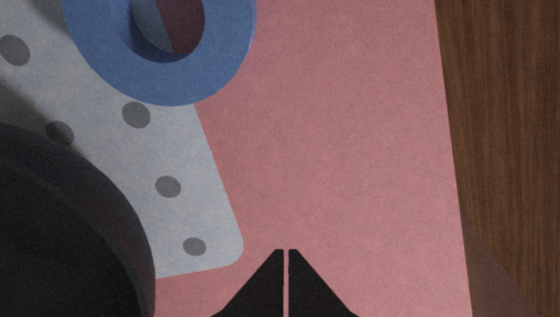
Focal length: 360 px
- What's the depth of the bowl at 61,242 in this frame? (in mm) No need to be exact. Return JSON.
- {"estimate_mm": 182}
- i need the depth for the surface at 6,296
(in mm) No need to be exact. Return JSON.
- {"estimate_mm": 184}
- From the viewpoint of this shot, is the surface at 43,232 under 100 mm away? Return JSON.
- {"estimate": false}
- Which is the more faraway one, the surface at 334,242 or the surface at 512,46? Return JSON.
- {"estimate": "surface at 512,46"}
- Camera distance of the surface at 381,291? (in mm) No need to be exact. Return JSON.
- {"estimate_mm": 198}
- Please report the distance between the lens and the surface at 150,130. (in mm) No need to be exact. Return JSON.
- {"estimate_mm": 159}
